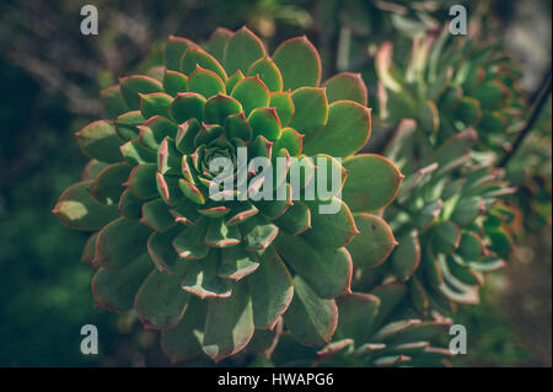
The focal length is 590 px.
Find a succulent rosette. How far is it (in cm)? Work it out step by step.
Pixel: (214, 224)
Edge pixels: (152, 327), (310, 44)
Apparent size = sqrt((310 - 152)^2 + (327 - 44)^2) = 324 px
Physical size ≈ 15.0 cm
Distance = focal length * physical size / apparent size = 590 * 15.0 / 324 = 27.3 cm
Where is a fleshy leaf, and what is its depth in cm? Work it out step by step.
Pixel: (229, 323)
Edge pixels: (214, 360), (245, 284)
Apparent size = sqrt((245 - 214)^2 + (360 - 284)^2) = 82 px
Physical size ≈ 3.8 cm
Distance = focal length * physical size / apparent size = 590 * 3.8 / 82 = 27.3 cm
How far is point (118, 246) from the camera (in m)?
0.27
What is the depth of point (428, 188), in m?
0.32
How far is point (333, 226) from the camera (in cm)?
26.2
